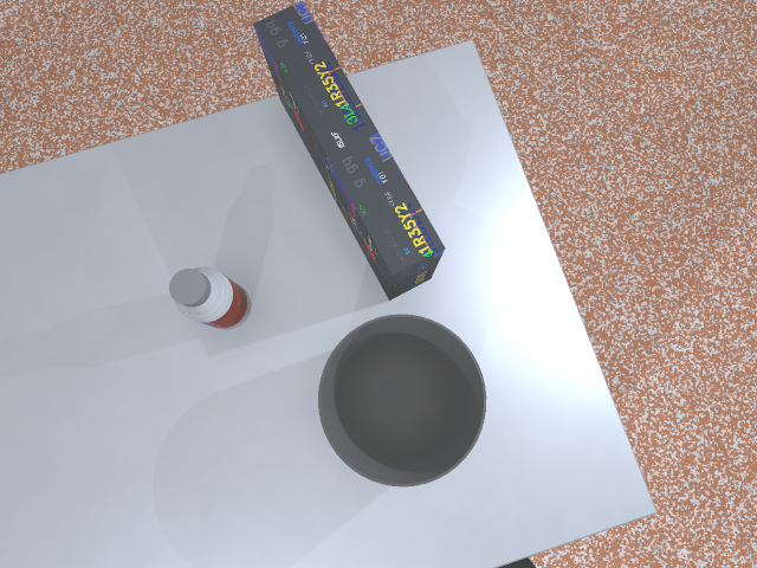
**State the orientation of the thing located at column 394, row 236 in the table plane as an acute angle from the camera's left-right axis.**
About 62°.

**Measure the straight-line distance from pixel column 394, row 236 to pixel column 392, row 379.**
About 0.16 m.

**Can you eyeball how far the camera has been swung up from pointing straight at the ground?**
About 11°.

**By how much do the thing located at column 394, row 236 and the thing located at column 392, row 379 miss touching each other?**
About 0.03 m.

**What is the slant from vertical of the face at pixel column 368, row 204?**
About 90°.

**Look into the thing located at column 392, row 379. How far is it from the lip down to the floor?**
About 0.10 m.

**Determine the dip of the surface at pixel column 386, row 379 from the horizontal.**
About 0°.

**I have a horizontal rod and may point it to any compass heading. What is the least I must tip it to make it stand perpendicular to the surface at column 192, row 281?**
About 90°.

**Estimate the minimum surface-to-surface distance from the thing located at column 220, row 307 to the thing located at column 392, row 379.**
About 0.11 m.

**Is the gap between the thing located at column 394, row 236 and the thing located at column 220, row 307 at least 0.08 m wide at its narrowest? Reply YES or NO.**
YES.

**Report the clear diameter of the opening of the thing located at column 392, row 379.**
About 0.13 m.

